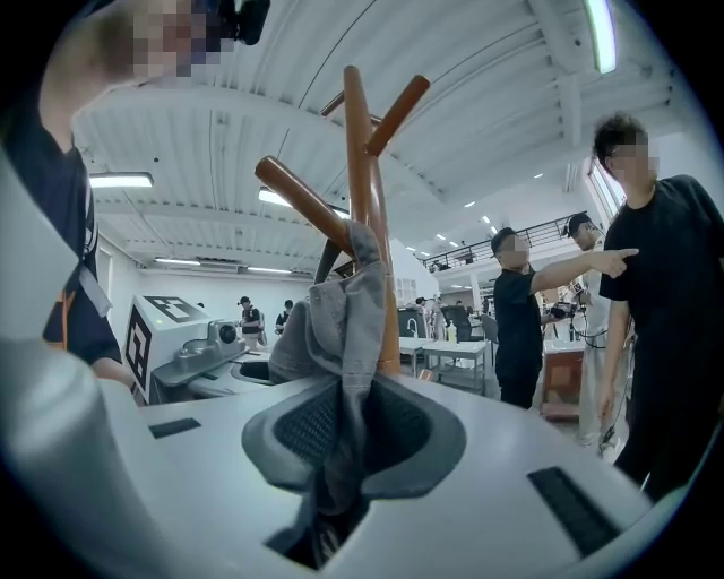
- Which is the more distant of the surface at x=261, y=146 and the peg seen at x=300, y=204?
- The surface at x=261, y=146.
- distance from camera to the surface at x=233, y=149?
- Approximately 4.0 feet.
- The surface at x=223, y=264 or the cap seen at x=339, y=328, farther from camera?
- The surface at x=223, y=264.
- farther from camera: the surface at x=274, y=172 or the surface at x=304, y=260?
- The surface at x=304, y=260.
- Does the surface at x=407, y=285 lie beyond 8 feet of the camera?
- Yep.
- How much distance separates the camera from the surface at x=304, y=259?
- Approximately 14.5 feet.
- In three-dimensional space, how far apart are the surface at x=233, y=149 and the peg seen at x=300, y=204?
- Approximately 7.3 feet.
